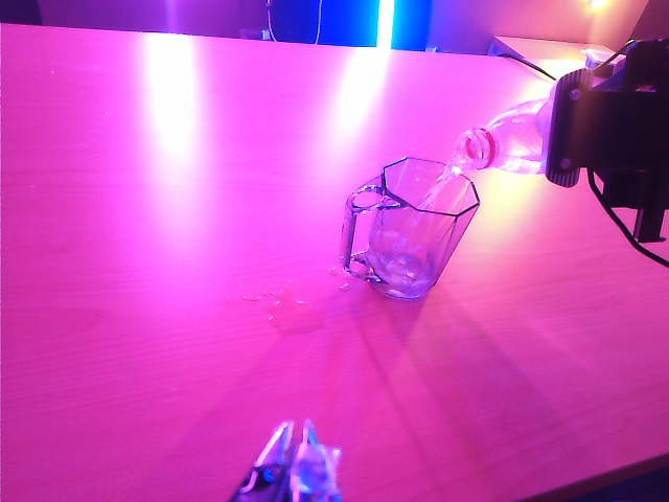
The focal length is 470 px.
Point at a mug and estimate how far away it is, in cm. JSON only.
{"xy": [408, 219], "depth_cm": 35.6}
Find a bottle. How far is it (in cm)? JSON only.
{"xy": [509, 143], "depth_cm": 36.9}
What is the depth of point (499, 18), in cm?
168.4
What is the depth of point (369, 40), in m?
1.33
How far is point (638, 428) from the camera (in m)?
0.36
